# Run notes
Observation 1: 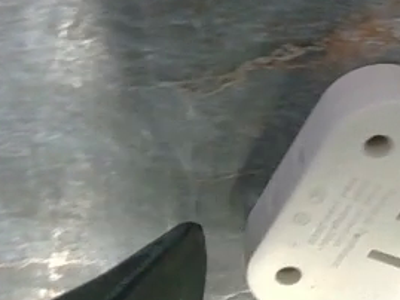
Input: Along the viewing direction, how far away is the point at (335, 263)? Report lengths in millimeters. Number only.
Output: 144
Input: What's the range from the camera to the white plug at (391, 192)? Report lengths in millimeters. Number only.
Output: 132
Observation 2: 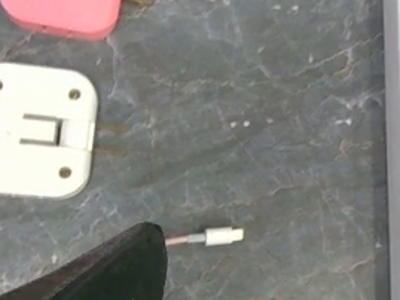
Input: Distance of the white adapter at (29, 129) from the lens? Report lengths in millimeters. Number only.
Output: 343
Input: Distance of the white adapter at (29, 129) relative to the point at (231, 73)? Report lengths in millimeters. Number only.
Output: 109
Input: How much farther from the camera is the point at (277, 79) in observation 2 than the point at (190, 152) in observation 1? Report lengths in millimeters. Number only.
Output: 227
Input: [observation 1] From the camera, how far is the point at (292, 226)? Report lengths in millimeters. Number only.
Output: 138
